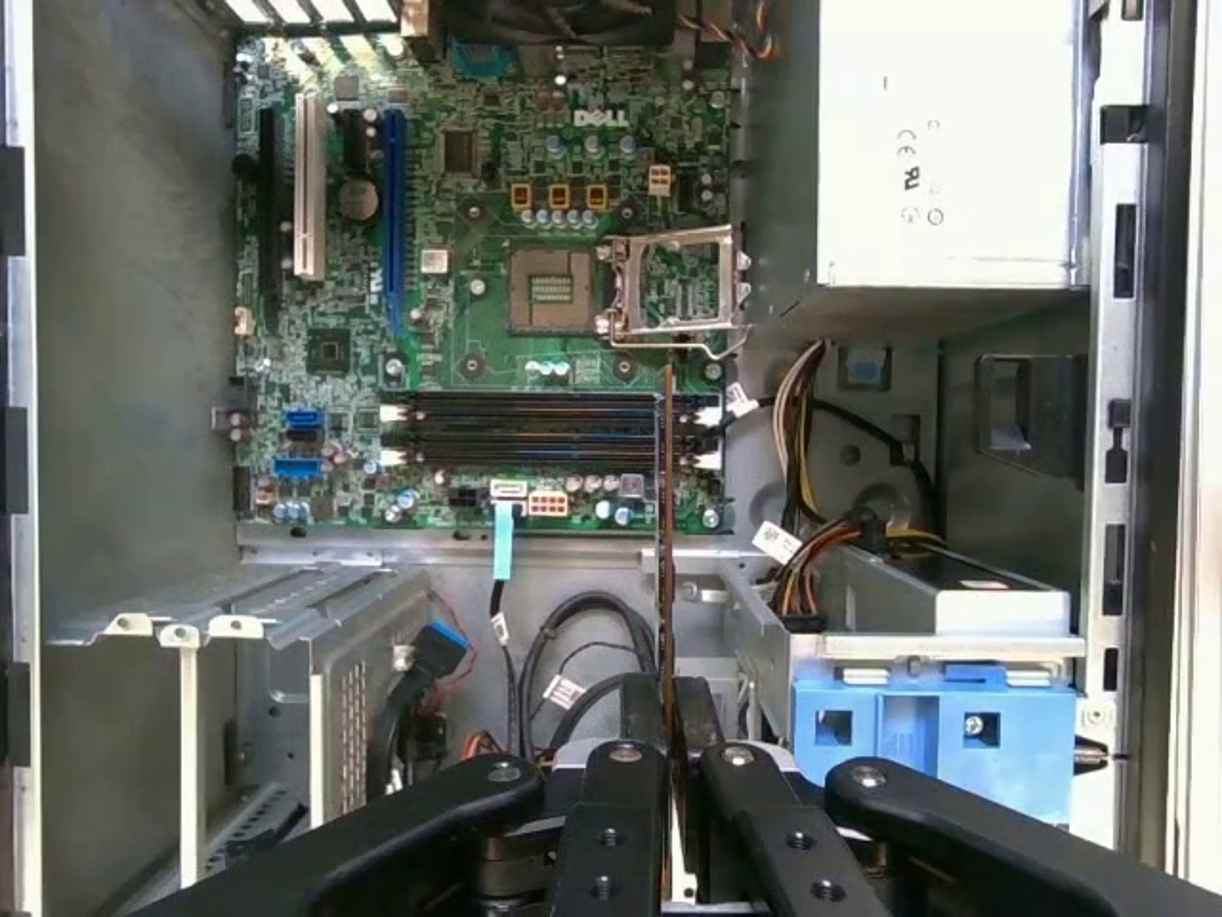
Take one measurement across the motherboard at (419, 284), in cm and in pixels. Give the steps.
Actual size ~ 24.7 cm
Edge pixels: (238, 277), (738, 299)
Apparent size = sqrt((738 - 238)**2 + (299 - 277)**2) = 500 px
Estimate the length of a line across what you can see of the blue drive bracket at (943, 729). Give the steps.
Actual size ~ 8.2 cm
Edge pixels: (796, 704), (1072, 752)
Apparent size = sqrt((1072 - 796)**2 + (752 - 704)**2) = 280 px
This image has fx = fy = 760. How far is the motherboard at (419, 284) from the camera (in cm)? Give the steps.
Distance from the camera = focal length * actual size / apparent size = 760 * 24.7 / 500 = 37.5 cm
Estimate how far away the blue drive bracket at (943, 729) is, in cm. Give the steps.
Distance from the camera = focal length * actual size / apparent size = 760 * 8.2 / 280 = 22.3 cm
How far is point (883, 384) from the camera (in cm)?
37.8
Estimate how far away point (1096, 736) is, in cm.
22.1
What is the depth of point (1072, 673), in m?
0.226
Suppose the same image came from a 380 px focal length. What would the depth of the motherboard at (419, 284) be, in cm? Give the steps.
Distance from the camera = focal length * actual size / apparent size = 380 * 24.7 / 500 = 18.8 cm
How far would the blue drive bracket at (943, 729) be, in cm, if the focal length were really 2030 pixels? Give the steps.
Distance from the camera = focal length * actual size / apparent size = 2030 * 8.2 / 280 = 59.5 cm
